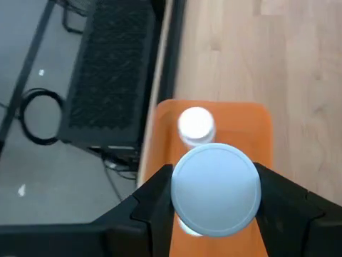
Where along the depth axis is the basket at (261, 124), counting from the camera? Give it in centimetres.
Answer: about 26.1 cm
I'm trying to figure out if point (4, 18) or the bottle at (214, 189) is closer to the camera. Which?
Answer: the bottle at (214, 189)
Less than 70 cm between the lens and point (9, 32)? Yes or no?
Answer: no
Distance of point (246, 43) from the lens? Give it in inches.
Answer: about 13.5 in
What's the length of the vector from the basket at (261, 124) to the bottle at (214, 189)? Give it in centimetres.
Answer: about 19.6 cm
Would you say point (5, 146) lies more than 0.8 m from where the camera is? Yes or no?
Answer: yes
